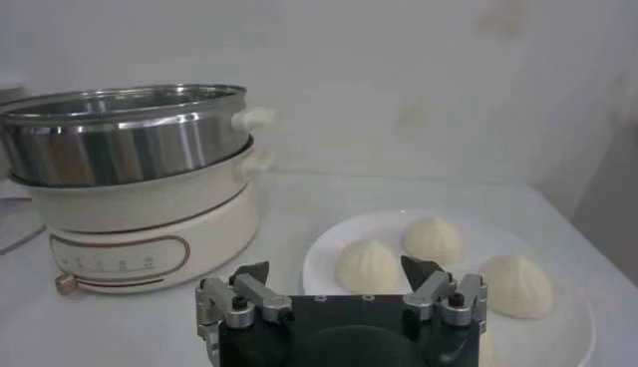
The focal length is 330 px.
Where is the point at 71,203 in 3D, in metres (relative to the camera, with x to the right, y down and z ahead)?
(-0.263, 0.015, 0.341)

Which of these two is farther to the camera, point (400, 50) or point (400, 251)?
point (400, 50)

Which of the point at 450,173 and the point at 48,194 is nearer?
the point at 48,194

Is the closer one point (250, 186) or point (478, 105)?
point (250, 186)

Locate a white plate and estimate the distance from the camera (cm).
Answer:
[321, 261], 42.8 cm

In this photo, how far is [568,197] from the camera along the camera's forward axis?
698 mm

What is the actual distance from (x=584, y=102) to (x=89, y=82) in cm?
107.6

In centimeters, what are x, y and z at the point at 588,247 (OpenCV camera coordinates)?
(39.6, 8.6, 48.1)

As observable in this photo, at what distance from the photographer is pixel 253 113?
415 mm

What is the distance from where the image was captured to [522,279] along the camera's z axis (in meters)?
0.350

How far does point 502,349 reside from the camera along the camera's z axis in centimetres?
31.8

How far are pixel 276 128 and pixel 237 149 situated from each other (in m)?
0.326

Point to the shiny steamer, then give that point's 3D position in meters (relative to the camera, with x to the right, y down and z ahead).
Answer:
(125, 130), at (-0.192, -0.058, 0.319)

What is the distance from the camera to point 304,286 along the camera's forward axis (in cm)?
37.6

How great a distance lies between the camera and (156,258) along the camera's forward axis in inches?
15.34

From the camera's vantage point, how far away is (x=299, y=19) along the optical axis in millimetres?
653

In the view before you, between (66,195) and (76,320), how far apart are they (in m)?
0.152

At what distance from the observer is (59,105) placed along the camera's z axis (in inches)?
18.70

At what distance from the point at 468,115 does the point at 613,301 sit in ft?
1.312
